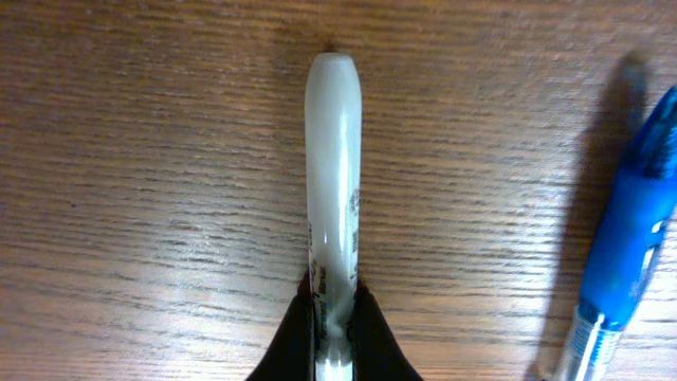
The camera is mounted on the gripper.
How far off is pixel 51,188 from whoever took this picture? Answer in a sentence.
Pixel 51,188 has a depth from the camera of 8.1cm.
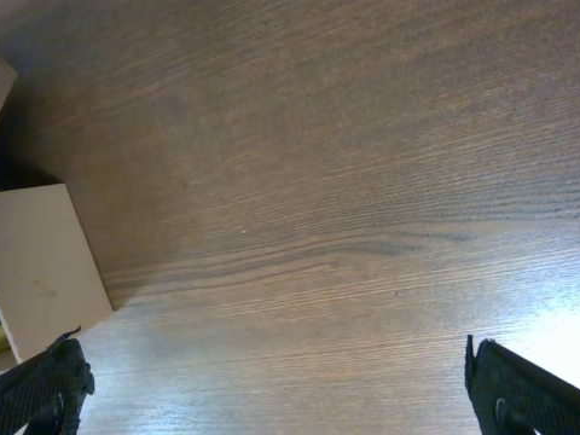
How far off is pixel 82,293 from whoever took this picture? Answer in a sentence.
Pixel 82,293 has a depth from the camera of 34.8cm.
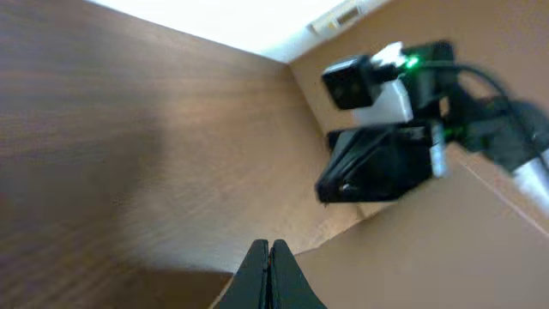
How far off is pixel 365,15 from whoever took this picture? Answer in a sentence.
Pixel 365,15 has a depth from the camera of 77.7cm.
